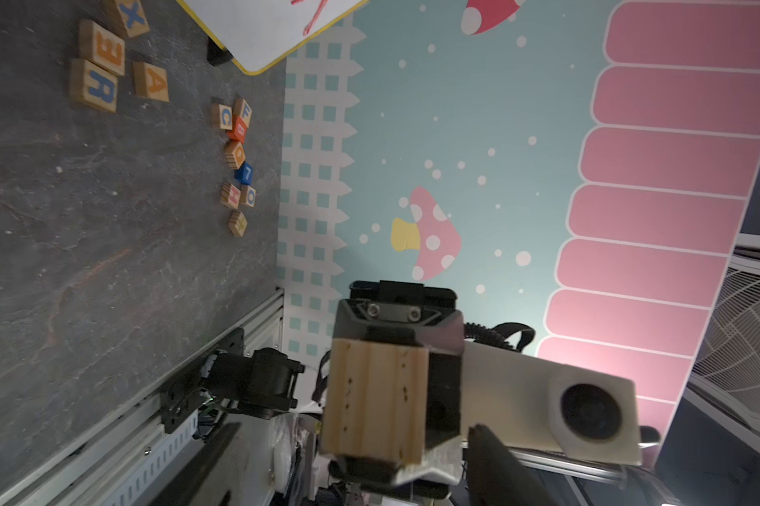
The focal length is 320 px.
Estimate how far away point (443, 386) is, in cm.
15.7
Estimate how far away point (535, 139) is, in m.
0.647
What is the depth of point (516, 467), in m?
0.076
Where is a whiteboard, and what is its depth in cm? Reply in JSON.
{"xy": [253, 22], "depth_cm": 40.5}
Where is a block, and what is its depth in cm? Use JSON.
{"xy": [92, 83], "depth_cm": 26.6}
